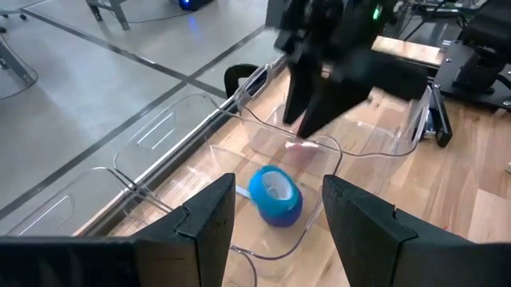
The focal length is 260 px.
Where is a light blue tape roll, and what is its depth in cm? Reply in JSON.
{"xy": [274, 190], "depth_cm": 33.8}
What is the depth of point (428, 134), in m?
0.430
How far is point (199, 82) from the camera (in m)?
2.186
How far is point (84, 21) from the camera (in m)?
3.344
